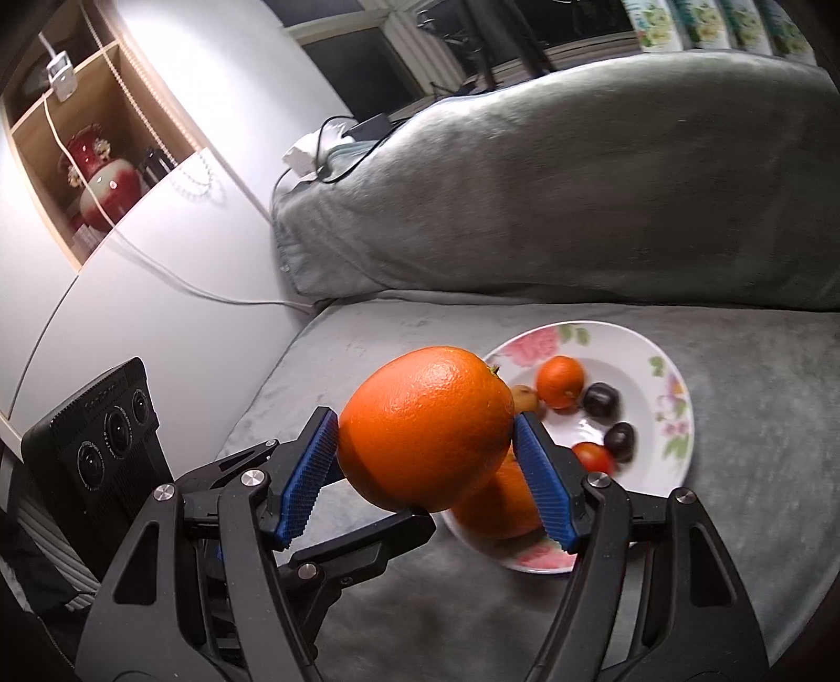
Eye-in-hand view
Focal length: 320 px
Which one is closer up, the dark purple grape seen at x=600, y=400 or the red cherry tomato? red cherry tomato
